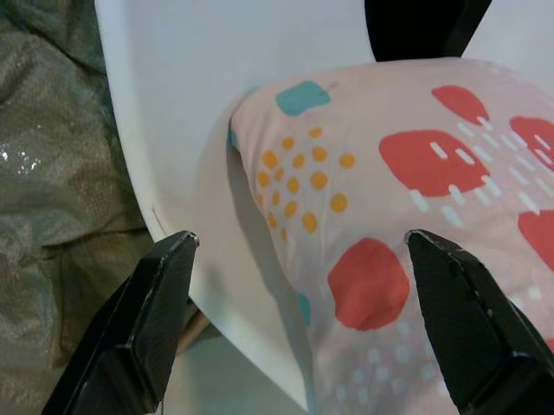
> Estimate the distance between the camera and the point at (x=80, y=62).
12.8 inches
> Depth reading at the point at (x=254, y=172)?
12.1 inches
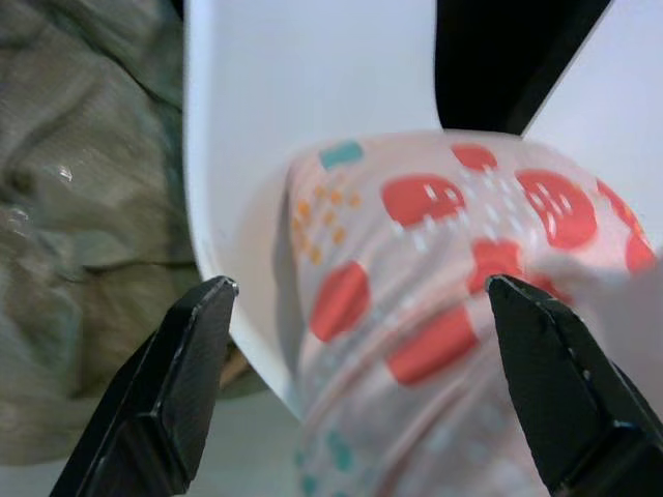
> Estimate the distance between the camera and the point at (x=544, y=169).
14.7 inches
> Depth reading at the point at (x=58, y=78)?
14.4 inches
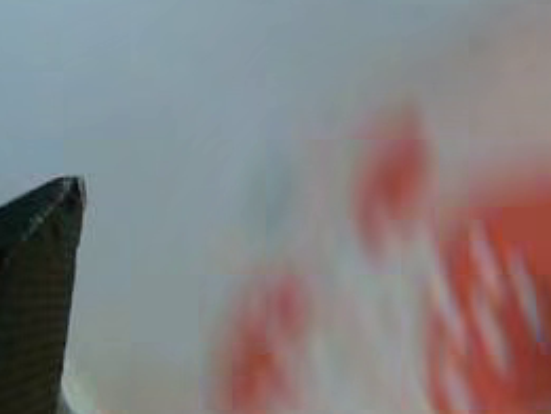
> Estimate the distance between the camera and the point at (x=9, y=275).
3.4 inches
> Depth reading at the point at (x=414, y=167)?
13.2 inches
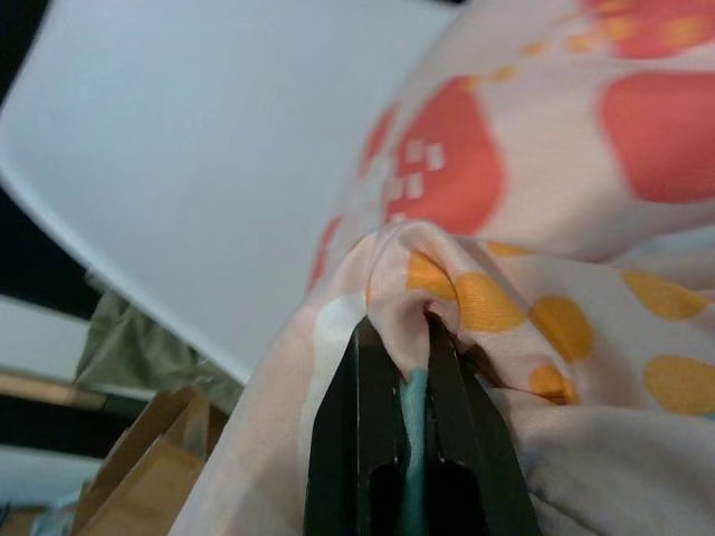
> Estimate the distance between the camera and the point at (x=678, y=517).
2.6 inches
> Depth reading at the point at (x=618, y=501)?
2.7 inches
